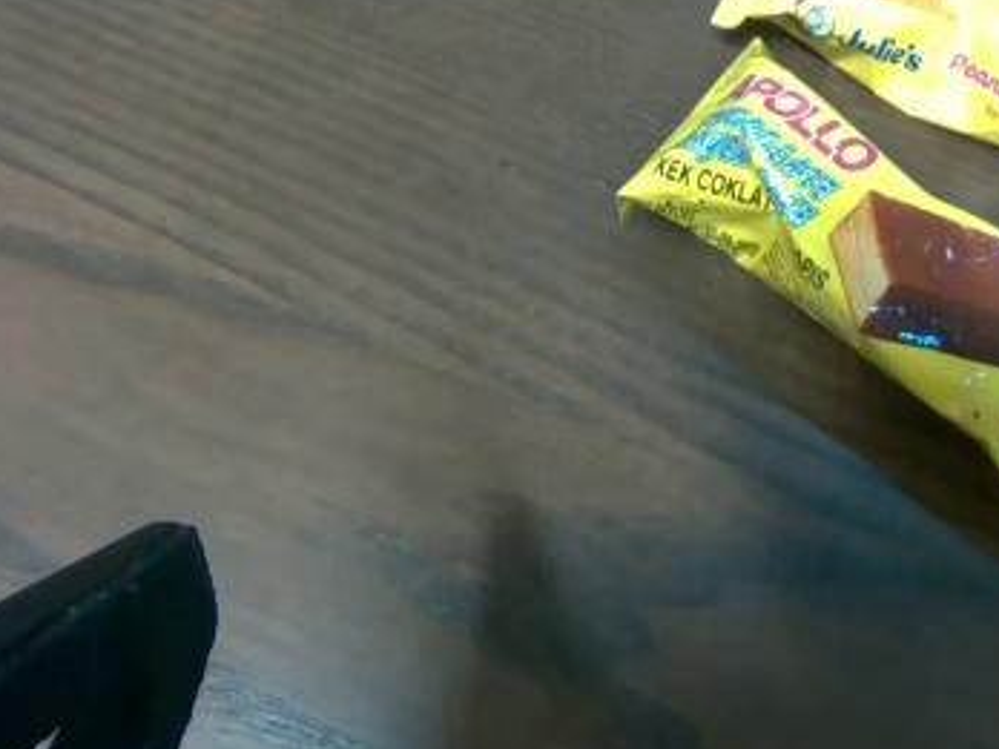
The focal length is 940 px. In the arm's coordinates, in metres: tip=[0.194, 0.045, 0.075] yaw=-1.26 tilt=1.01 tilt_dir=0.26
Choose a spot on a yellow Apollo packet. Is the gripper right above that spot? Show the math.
Yellow Apollo packet: pixel (960, 308)
Where the gripper would land: (585, 680)
Gap right in the picture ≈ 0.072 m
Gap up in the picture ≈ 0.066 m
Picture right, in the arm's axes = (cos(yaw), sin(yaw)) = (cos(-1.26), sin(-1.26)) = (0.306, -0.952)
Picture up, in the arm's axes = (-sin(yaw), cos(yaw)) = (0.952, 0.306)
Move = gap right × picture right + gap up × picture up = 0.072 × (0.306, -0.952) + 0.066 × (0.952, 0.306) = (0.085, -0.048) m
New position = tip + move = (0.194, 0.045) + (0.085, -0.048) = (0.279, -0.003) m
Length of the move = √(0.085² + (-0.048)²) = 0.098 m
Lined up (within 0.02 m)? 0.098 ≥ 0.02, so no
